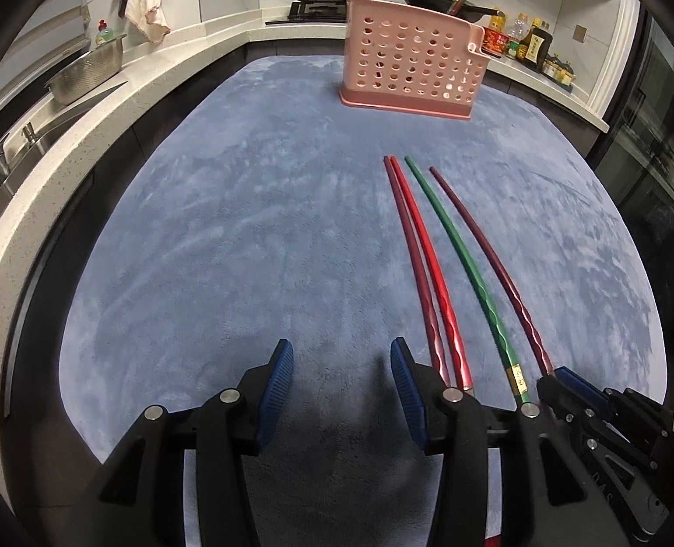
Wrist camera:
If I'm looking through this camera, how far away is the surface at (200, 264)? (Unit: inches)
6.6 in

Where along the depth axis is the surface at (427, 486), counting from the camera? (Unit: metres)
0.106 m

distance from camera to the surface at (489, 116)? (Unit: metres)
0.327 m

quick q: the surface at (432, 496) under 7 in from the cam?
yes

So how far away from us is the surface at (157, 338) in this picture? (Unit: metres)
0.141 m

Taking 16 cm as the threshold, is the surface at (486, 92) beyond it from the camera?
yes

